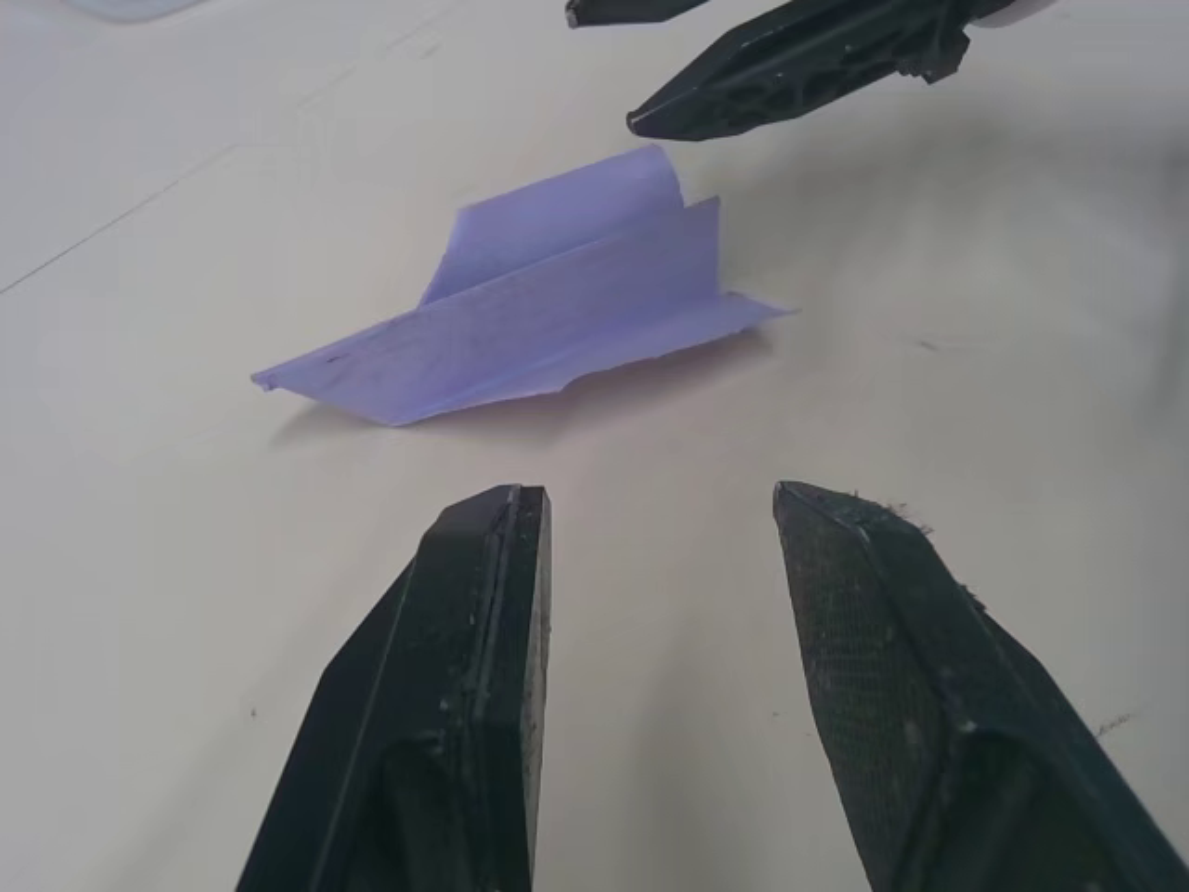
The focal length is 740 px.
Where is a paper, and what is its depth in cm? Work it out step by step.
Pixel: (580, 274)
Opposite edges: (257, 384), (718, 230)
Apparent size = √((718 - 257)² + (384 - 230)²) = 486 px
True size ≈ 14.2 cm
Depth = focal length · true size / apparent size = 740 · 14.2 / 486 = 21.6 cm
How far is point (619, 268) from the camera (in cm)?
21.8
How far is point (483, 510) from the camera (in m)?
0.081
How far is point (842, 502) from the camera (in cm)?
8.6
